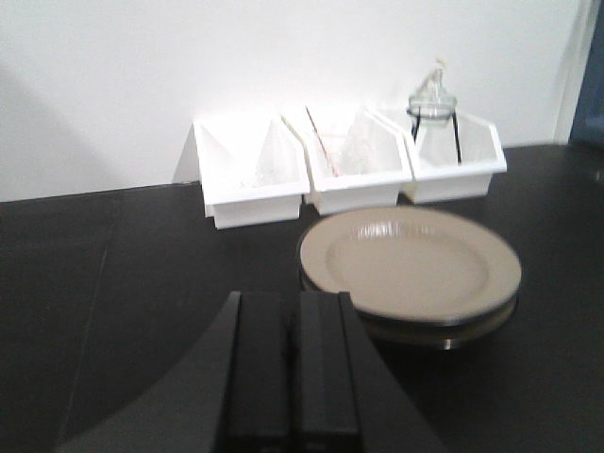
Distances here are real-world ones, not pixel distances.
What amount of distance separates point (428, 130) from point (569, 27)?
37.2cm

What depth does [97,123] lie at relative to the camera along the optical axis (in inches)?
31.46

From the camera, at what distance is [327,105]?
34.59 inches

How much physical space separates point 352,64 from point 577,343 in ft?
1.907

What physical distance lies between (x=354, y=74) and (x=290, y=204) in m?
0.313

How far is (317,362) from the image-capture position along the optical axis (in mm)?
90

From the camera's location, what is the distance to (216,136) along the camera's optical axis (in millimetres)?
841

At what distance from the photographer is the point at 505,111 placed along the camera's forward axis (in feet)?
3.181

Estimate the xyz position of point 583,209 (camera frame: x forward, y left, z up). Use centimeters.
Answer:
(72.3, -45.1, -0.4)

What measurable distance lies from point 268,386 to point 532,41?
1017mm

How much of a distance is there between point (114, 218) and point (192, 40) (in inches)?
12.54

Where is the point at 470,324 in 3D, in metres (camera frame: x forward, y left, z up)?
(0.407, -0.156, -0.102)

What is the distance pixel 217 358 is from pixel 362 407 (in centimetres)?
2.8

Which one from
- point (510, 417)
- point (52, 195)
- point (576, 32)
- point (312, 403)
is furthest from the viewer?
point (576, 32)

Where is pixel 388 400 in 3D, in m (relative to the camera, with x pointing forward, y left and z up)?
(0.079, -0.017, -0.033)

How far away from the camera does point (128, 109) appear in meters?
0.800

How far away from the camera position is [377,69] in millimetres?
869

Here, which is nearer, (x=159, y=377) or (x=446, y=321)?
(x=446, y=321)

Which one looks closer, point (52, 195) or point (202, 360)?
point (202, 360)

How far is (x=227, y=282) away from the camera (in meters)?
0.577

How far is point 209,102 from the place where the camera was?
82.5 cm

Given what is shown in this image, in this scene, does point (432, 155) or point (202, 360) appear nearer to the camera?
point (202, 360)

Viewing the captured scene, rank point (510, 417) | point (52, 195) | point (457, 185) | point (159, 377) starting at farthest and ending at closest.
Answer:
point (52, 195), point (457, 185), point (159, 377), point (510, 417)
